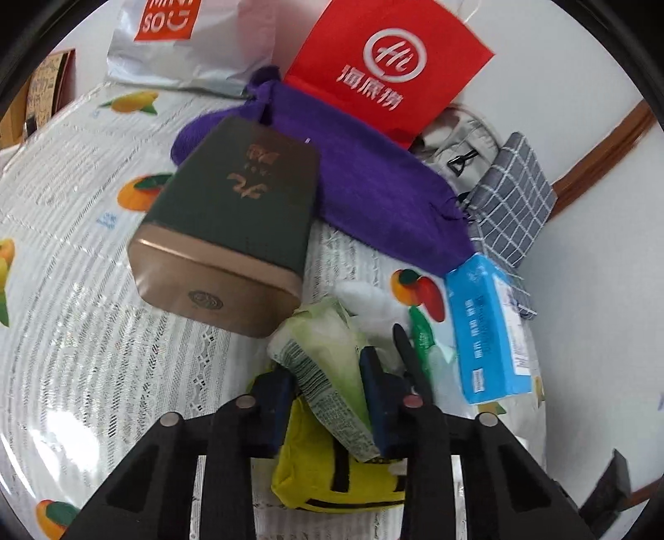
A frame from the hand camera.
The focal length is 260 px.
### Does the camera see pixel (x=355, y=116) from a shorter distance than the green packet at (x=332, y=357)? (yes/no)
no

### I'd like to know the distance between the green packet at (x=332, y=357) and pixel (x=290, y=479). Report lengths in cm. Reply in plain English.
As the crow flies, the green packet at (x=332, y=357) to pixel (x=290, y=479) is 5.9 cm.

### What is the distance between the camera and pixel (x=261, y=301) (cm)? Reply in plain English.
The distance between the lens and pixel (x=261, y=301) is 10.9 cm.

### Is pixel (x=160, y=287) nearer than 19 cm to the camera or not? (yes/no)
yes

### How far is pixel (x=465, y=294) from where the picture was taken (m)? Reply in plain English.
The range from the camera to pixel (x=465, y=294) is 0.252 m.

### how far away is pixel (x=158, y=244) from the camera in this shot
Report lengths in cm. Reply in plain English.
Along the camera's viewing axis, pixel (x=158, y=244) is 8.0 cm out.

